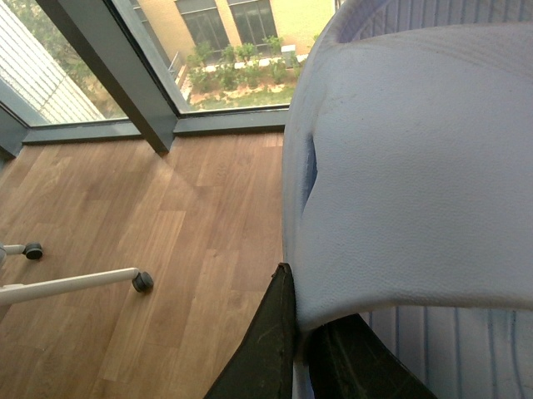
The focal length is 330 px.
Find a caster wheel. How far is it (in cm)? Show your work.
Location: (143, 283)
Opposite edges: (138, 273), (147, 291)
Size in pixels = sqrt((147 - 138)**2 + (291 - 273)**2) = 20 px
Real size ~ 5.6 cm
Distance = focal length * real size / size in pixels = 330 * 5.6 / 20 = 92.4 cm
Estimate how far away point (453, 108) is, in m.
0.077
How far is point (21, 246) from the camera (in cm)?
105.4
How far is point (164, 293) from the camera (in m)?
0.887
